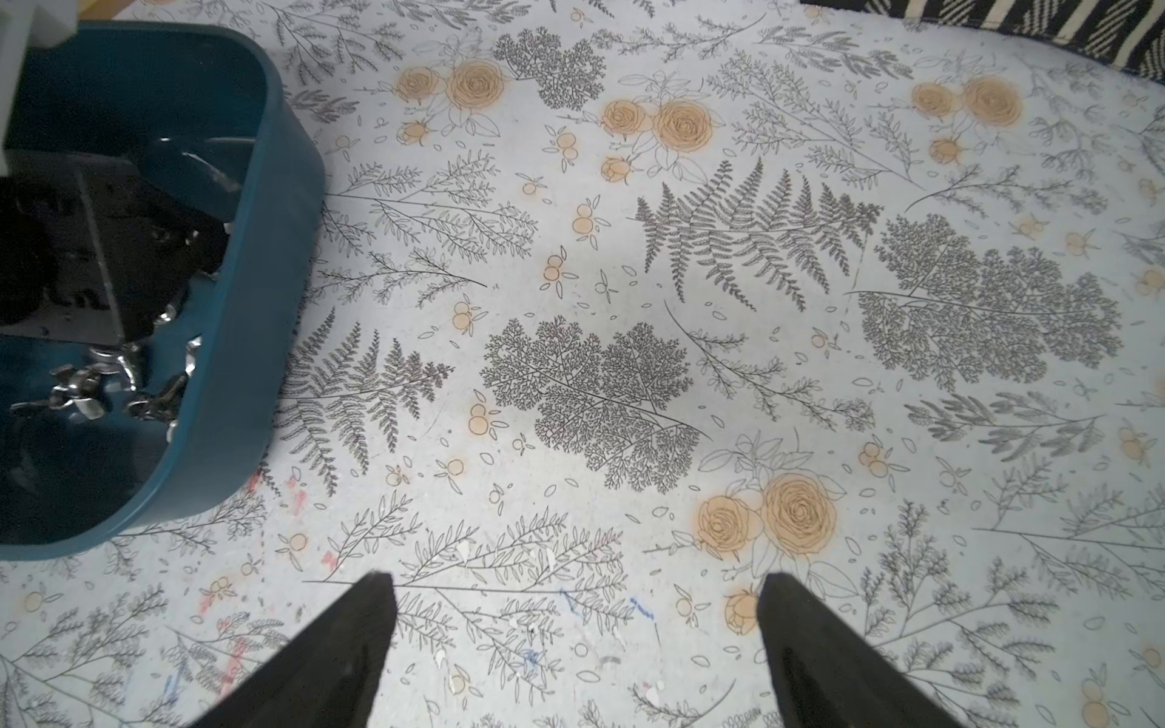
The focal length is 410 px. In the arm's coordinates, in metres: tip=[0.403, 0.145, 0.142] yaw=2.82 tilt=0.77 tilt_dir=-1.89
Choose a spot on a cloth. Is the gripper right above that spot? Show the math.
Cloth: pixel (693, 328)
Where the gripper would land: (579, 546)
Gap right in the picture ≈ 0.067 m
Gap up in the picture ≈ 0.113 m
Picture right, in the arm's axes = (cos(yaw), sin(yaw)) = (cos(2.82), sin(2.82)) = (-0.949, 0.316)
Picture up, in the arm's axes = (-sin(yaw), cos(yaw)) = (-0.316, -0.949)
Move = gap right × picture right + gap up × picture up = 0.067 × (-0.949, 0.316) + 0.113 × (-0.316, -0.949) = (-0.099, -0.086) m
Target = tip + move = (0.403, 0.145) + (-0.099, -0.086) = (0.304, 0.059) m
Distance to move = √((-0.099)² + (-0.086)²) = 0.131 m
Lined up (within 0.02 m)? 0.131 ≥ 0.02, so no
